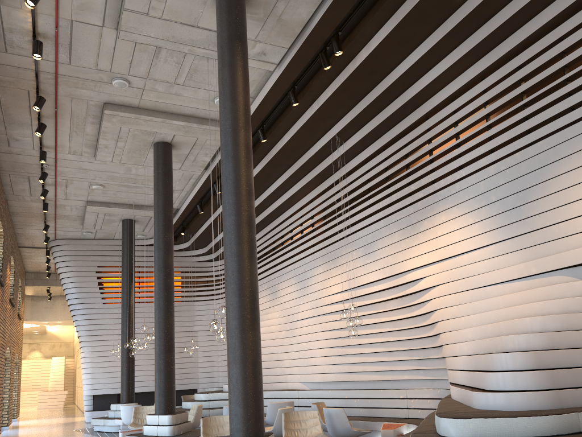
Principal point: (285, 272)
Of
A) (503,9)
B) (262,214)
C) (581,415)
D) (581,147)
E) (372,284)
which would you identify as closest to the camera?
(581,415)

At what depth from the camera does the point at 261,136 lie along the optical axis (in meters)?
9.63

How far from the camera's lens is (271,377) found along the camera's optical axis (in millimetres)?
12468

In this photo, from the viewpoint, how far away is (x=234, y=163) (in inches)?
224

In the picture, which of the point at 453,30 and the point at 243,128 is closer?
the point at 243,128

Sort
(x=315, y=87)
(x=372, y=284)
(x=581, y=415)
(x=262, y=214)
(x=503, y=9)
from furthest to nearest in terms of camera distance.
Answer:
(x=262, y=214), (x=372, y=284), (x=315, y=87), (x=503, y=9), (x=581, y=415)

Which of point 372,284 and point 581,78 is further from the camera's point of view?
point 372,284

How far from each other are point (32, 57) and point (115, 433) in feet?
30.7

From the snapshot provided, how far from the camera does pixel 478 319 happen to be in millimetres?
6609

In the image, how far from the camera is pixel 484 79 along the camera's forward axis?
7.03 metres

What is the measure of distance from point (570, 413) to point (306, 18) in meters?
5.66

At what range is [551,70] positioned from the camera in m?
5.98

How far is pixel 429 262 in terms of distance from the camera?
779 centimetres

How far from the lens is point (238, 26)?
6.05 m

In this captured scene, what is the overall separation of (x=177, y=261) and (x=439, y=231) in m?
12.1

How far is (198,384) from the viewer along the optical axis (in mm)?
17277

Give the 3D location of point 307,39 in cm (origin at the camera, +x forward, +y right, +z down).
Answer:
(709, 32, -330)

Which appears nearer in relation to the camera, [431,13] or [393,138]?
[431,13]

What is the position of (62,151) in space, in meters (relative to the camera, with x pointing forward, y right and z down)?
(10.56, -4.69, -2.55)

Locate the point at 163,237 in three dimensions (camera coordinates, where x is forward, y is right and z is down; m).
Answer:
(9.68, -2.34, -0.68)

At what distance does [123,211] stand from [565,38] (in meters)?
11.5

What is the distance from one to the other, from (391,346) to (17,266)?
14.1 meters

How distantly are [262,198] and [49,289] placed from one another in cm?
1804
